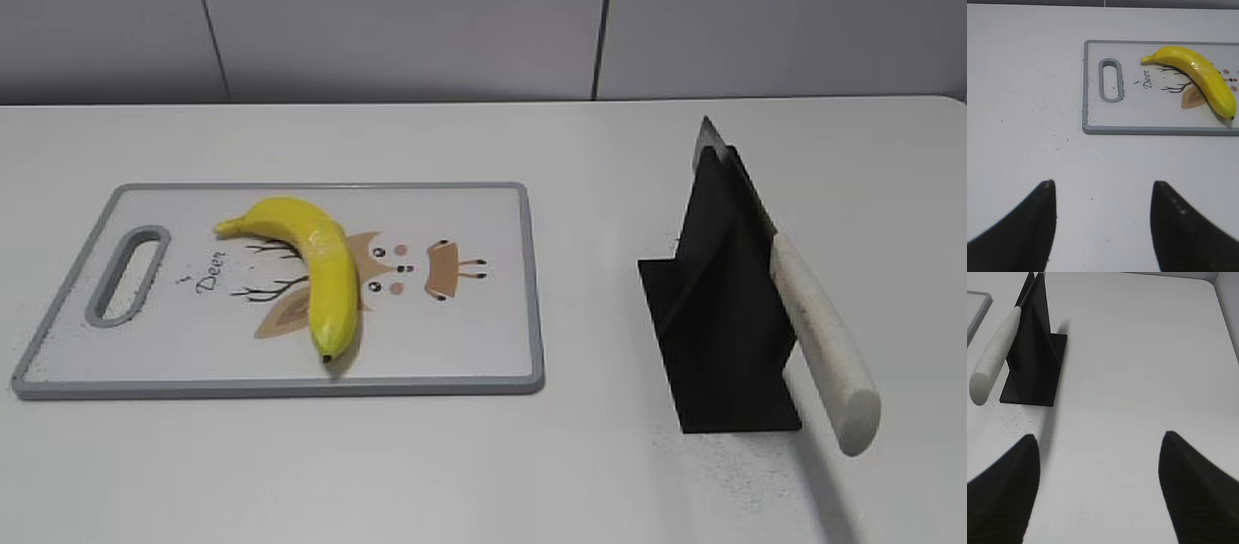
sensor-to-board seen at <1165, 129> distance	16.3 in
sensor-to-pixel <1193, 236> distance	3.1 in
sensor-to-pixel <1088, 207> distance	13.5 in
sensor-to-pixel <1159, 8> distance	25.1 in
sensor-to-pixel <1193, 89> distance	18.4 in
sensor-to-pixel <1085, 259> distance	12.0 in
farther object (pixel <1161, 114> | pixel <1213, 53>)	pixel <1213, 53>
